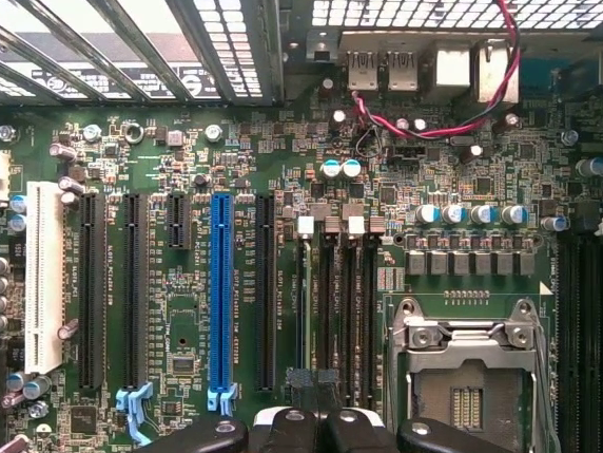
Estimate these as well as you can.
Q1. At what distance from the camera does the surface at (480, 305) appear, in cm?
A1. 20.1 cm

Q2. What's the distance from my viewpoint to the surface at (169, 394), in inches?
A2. 7.8 in

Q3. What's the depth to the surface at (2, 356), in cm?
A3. 19.0 cm

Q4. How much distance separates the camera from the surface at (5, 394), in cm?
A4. 19.0 cm

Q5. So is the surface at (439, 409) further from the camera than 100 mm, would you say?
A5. yes

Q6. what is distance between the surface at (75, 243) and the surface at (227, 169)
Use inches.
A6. 3.2 in

